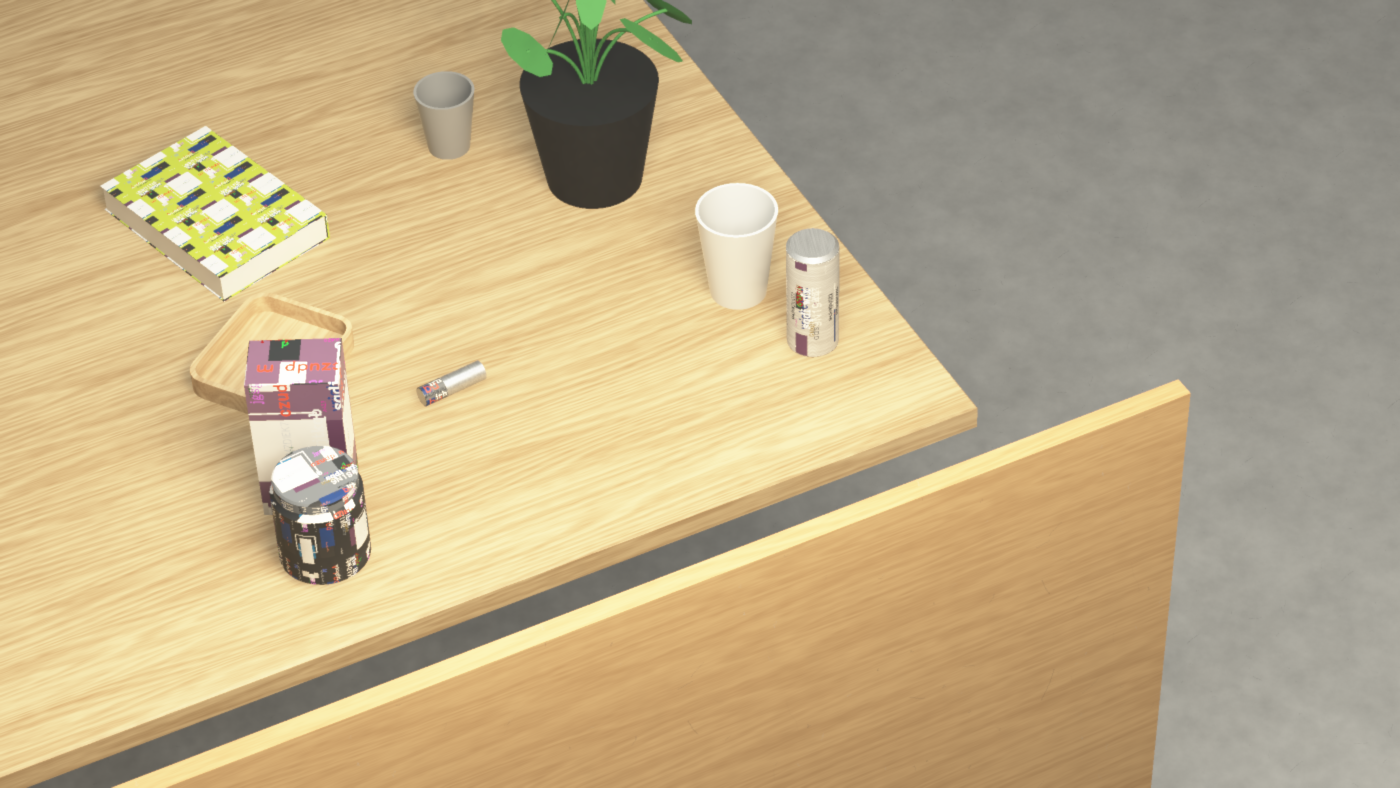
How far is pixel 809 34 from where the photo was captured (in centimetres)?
504.8

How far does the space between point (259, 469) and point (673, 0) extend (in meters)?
1.911

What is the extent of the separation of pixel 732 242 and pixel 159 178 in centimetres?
64.4

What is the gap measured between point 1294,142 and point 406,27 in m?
1.461

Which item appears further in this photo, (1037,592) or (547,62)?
(547,62)

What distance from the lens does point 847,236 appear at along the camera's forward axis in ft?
15.508

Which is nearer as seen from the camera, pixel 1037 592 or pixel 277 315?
pixel 1037 592

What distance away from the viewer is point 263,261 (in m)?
3.641

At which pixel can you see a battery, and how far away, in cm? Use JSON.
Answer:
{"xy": [451, 383], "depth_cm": 350.3}

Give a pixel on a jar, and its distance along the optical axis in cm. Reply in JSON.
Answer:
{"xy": [320, 515], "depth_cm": 326.6}

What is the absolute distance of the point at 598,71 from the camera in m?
3.657

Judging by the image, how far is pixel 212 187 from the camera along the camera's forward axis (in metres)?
3.707

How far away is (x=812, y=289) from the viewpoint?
11.398 feet

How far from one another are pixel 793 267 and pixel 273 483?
56.7cm

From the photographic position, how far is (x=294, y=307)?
3.587 meters

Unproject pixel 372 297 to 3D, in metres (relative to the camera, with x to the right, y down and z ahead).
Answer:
(-0.339, -0.100, 3.625)

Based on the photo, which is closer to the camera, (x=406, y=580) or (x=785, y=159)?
(x=406, y=580)

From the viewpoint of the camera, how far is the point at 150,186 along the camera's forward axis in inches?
146.09

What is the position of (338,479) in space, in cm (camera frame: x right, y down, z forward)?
(-33.9, 8.0, 327.8)
